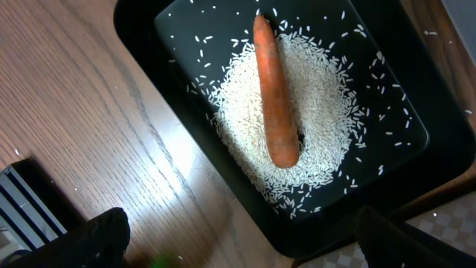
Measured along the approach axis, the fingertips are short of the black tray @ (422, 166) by 0.116 m.
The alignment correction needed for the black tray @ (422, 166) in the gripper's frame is 0.169 m right and 0.052 m down.
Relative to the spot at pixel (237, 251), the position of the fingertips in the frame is higher.
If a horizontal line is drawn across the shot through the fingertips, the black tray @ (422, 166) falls above it.
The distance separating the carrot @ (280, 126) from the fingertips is 0.123 m.
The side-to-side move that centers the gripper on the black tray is 0.169 m right.
